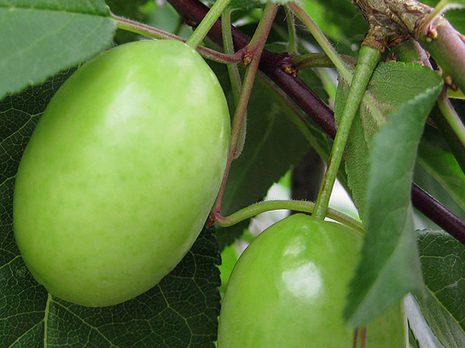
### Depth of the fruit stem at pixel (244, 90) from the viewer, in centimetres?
14.1 cm

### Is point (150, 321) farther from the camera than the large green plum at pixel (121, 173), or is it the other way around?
point (150, 321)

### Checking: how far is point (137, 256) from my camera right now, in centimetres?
12.7 cm

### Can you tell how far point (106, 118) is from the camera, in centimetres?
12.5 cm

